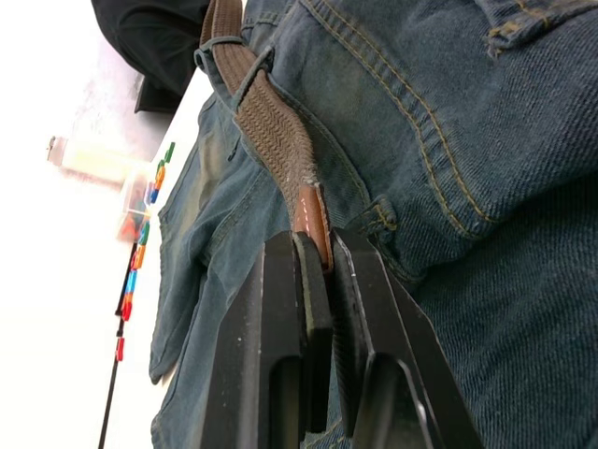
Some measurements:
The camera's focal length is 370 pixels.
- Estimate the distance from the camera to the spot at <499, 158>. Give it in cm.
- 8.8 centimeters.
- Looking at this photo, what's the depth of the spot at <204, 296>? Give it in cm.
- 30.5 centimeters.
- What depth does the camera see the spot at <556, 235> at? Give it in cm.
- 8.6 centimeters.
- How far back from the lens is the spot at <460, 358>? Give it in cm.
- 10.2 centimeters.
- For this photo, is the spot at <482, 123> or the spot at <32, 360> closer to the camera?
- The spot at <482, 123>.
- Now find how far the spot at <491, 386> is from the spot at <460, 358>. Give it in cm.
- 1.0 centimeters.
